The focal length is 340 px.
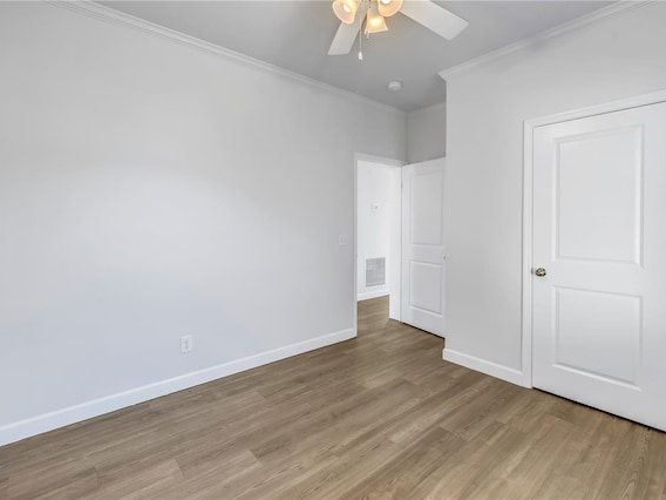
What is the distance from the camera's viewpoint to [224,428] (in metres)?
2.22

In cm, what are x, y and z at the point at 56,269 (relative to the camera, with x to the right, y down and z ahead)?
(-174, 12, 225)

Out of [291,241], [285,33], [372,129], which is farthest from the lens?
[372,129]

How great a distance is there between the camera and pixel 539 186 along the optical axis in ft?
8.28

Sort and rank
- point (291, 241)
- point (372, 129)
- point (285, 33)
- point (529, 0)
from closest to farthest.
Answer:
point (529, 0), point (285, 33), point (291, 241), point (372, 129)

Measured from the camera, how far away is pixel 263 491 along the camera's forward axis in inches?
66.4

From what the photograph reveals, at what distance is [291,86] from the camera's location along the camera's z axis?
326cm

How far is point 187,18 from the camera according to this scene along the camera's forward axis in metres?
2.42

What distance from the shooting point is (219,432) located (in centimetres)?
219

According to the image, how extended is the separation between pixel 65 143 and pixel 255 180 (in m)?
1.30

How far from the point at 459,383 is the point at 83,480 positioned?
8.16 feet

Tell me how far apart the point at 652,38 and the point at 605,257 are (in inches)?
54.2

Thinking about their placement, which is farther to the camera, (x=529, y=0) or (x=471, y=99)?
(x=471, y=99)

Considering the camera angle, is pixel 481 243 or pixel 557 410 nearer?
pixel 557 410

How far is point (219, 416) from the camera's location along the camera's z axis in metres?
2.37

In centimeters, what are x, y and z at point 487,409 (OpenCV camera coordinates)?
(109, 112, 235)

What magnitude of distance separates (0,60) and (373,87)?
2.81 metres

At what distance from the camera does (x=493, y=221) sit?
2.83 m

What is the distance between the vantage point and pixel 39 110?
7.15 feet

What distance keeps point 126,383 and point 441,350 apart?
276 cm

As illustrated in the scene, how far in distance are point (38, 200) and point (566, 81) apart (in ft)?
11.9

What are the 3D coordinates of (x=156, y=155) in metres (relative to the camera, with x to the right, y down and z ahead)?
(-1.29, -0.69, 2.57)
